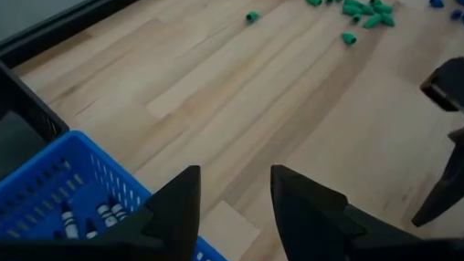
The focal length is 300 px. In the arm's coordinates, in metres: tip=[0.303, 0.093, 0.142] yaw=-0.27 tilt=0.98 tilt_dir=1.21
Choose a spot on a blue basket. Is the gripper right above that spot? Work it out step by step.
Blue basket: at (72, 173)
Where the gripper would land: (212, 244)
Gap right in the picture ≈ -0.107 m
Gap up in the picture ≈ 0.059 m
Picture right, in the arm's axes = (cos(yaw), sin(yaw)) = (cos(-0.27), sin(-0.27)) = (0.964, -0.267)
Picture up, in the arm's axes = (-sin(yaw), cos(yaw)) = (0.267, 0.964)
Move = gap right * picture right + gap up * picture up = -0.107 * (0.964, -0.267) + 0.059 * (0.267, 0.964) = (-0.087, 0.085) m
Goal = tip + move = (0.303, 0.093) + (-0.087, 0.085) = (0.216, 0.178) m
Distance to move = sqrt((-0.087)^2 + 0.085^2) = 0.122 m
Lined up (within 0.02 m)? 0.122 >= 0.02, so no
